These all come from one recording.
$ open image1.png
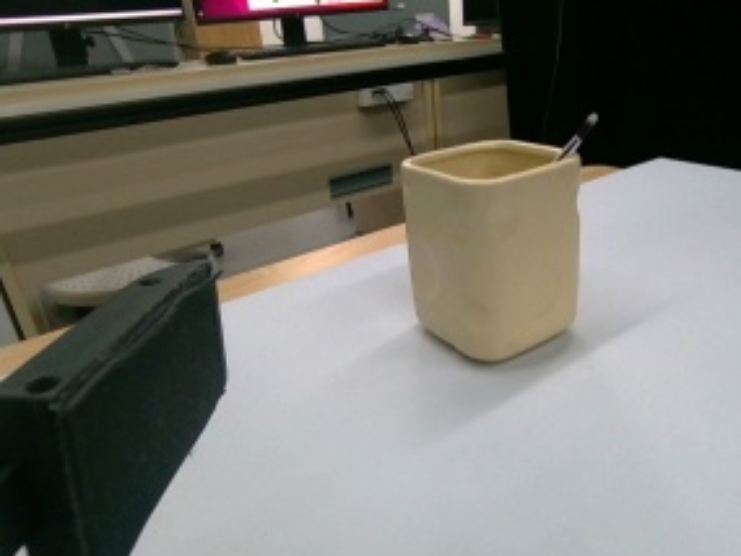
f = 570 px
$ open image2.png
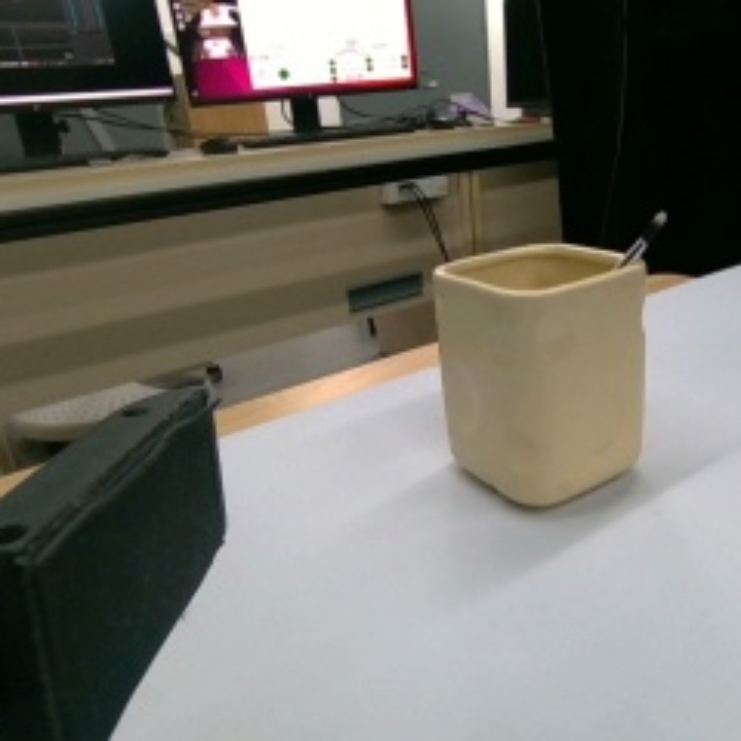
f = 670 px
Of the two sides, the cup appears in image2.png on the right.
